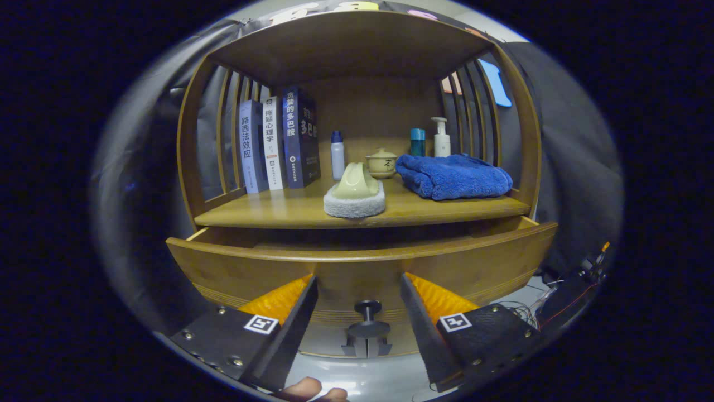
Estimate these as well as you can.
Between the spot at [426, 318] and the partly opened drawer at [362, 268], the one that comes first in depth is the spot at [426, 318].
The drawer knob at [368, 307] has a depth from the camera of 0.138 meters.
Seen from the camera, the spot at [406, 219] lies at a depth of 0.200 meters.
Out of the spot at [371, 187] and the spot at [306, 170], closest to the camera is the spot at [371, 187].
